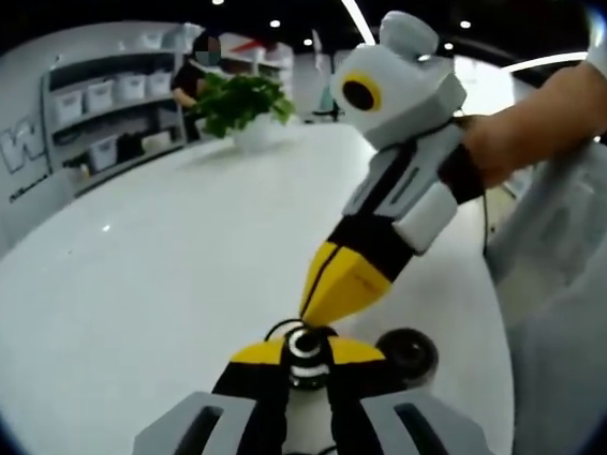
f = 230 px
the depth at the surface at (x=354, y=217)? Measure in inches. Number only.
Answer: 5.4
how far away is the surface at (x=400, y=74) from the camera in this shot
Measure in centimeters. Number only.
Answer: 9.2
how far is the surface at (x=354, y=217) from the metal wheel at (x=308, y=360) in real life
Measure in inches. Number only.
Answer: 3.5
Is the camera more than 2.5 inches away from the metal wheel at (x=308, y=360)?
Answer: Yes
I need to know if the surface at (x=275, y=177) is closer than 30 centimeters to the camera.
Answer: No
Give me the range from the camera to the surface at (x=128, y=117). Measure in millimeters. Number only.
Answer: 1766
